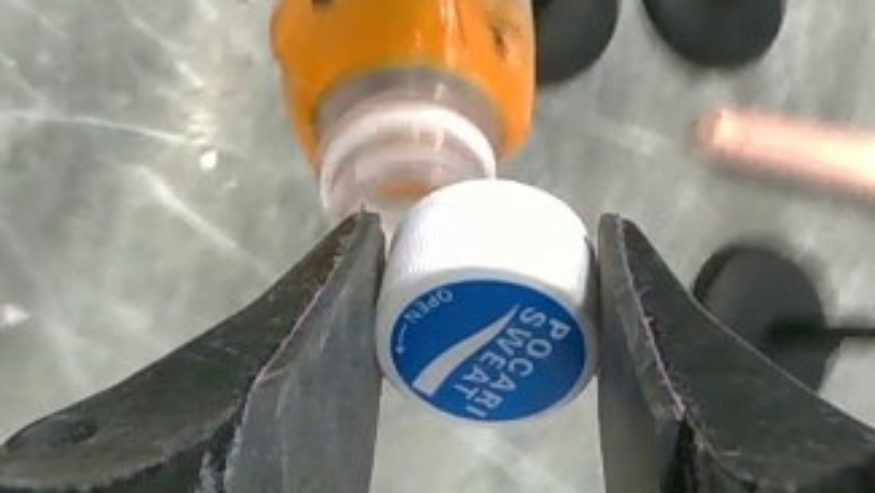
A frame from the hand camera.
Next, the distance between the blue label seen at (491, 351) and the orange bottle seen at (402, 20).
a) 1.1 centimeters b) 4.0 centimeters c) 7.5 centimeters d) 2.1 centimeters
c
Quick check: width of the blue label seen at (491, 351)?
a) 5.4 centimeters b) 2.5 centimeters c) 11.8 centimeters
b
